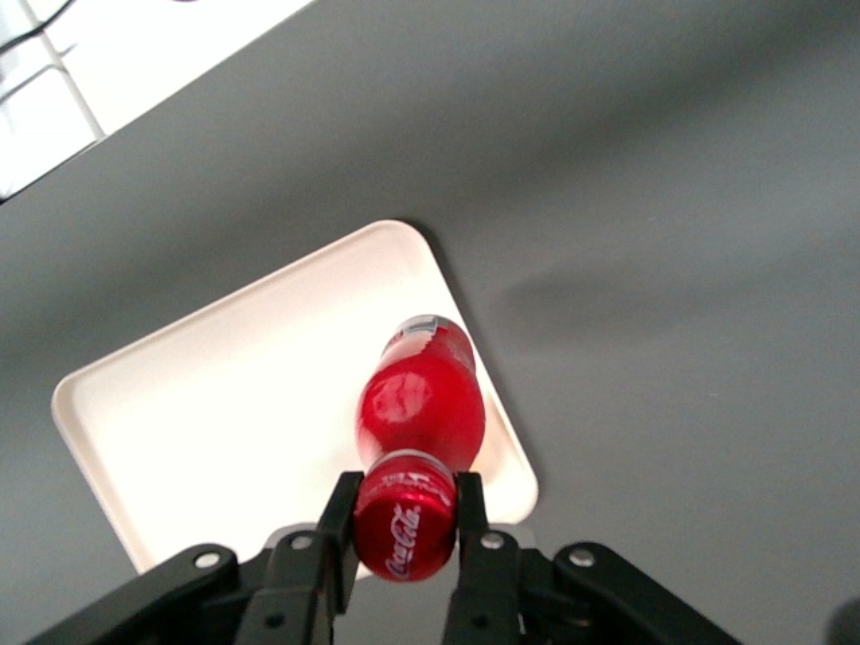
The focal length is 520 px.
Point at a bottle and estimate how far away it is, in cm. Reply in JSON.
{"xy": [419, 415], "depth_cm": 16.4}
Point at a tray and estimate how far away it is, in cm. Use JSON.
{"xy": [207, 433], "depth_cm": 43.6}
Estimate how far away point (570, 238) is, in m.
0.379
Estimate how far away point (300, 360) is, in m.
0.416
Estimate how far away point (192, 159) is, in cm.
40.2
